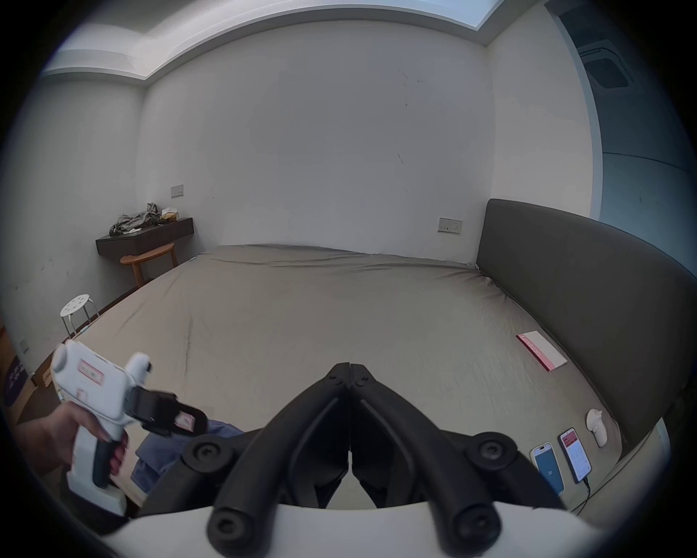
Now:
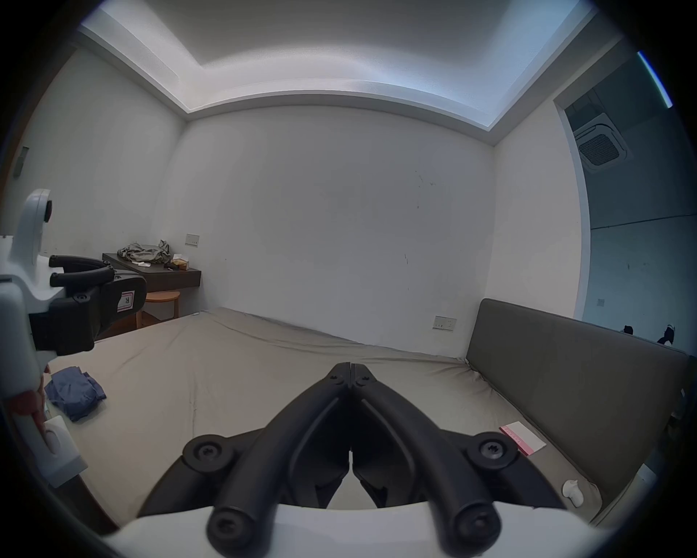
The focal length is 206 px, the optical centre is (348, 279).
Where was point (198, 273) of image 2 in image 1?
[190, 220]
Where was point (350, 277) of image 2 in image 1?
[342, 184]
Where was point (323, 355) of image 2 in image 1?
[324, 268]
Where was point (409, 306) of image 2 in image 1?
[409, 208]
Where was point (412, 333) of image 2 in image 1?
[416, 237]
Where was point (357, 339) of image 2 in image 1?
[359, 249]
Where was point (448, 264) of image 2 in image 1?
[448, 162]
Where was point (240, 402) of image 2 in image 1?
[234, 325]
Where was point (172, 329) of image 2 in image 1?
[170, 278]
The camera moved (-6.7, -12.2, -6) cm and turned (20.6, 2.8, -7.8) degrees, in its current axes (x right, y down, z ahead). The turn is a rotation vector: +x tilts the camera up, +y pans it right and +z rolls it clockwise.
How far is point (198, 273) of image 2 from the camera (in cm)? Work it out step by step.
In image 1: (190, 220)
Lens distortion: too large to triangulate
Estimated depth ≈ 147.7 cm
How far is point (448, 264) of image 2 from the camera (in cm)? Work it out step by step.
In image 1: (448, 162)
Lens distortion: too large to triangulate
Estimated depth ≈ 139.0 cm
